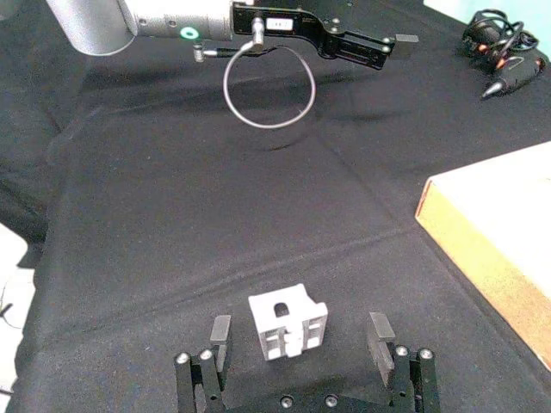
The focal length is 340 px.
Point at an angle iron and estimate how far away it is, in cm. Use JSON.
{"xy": [288, 326], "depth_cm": 16.7}
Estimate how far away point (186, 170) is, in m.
0.308
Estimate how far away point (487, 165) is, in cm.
23.9
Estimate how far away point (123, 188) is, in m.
0.295
